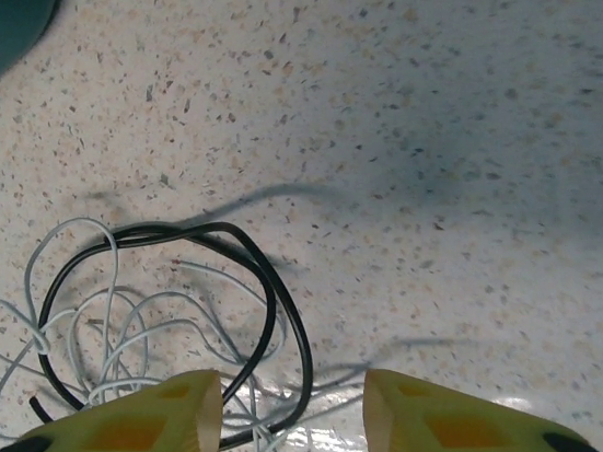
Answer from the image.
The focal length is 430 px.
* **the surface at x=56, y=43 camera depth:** 163 millimeters
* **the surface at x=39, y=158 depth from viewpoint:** 172 millimeters
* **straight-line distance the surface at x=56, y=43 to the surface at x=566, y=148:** 184 millimeters
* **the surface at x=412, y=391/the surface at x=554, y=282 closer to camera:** the surface at x=412, y=391
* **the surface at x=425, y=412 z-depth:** 71 millimeters
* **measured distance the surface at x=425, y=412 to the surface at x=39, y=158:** 173 millimeters
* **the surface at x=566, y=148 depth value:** 129 millimeters
